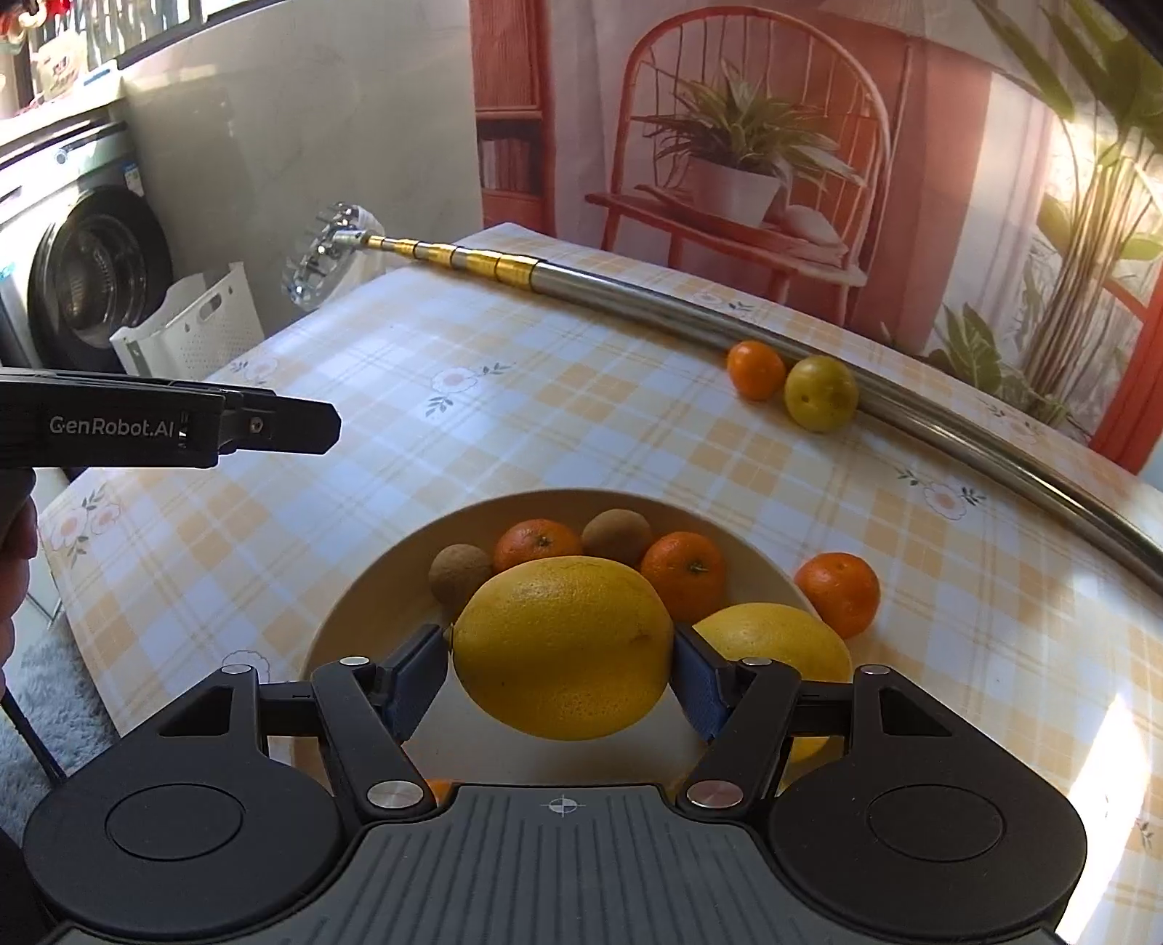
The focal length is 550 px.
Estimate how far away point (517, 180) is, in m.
0.869
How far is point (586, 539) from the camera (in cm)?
22.4
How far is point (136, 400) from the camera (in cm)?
9.5
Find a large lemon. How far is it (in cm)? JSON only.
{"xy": [563, 646], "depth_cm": 11.7}
